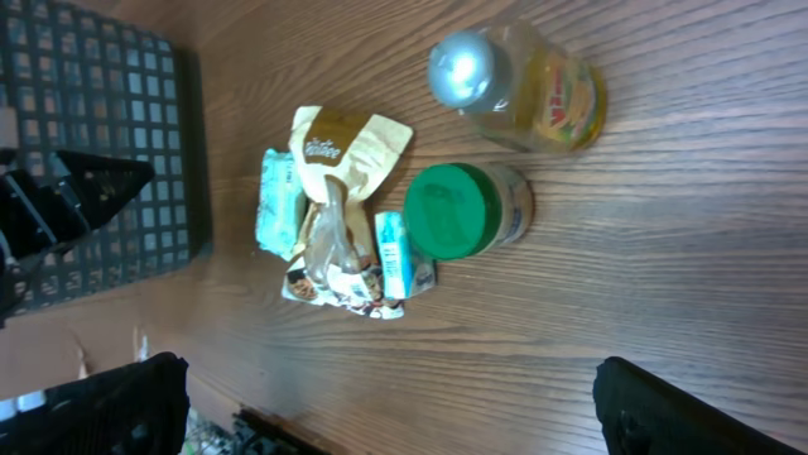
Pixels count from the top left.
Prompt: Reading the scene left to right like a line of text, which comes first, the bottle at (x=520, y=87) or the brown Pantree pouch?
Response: the brown Pantree pouch

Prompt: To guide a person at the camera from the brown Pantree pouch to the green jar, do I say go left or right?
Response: right

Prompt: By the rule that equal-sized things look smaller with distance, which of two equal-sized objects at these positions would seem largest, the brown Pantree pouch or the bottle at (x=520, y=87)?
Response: the bottle

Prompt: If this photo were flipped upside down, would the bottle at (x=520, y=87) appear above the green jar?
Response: no

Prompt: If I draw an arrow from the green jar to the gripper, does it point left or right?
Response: left

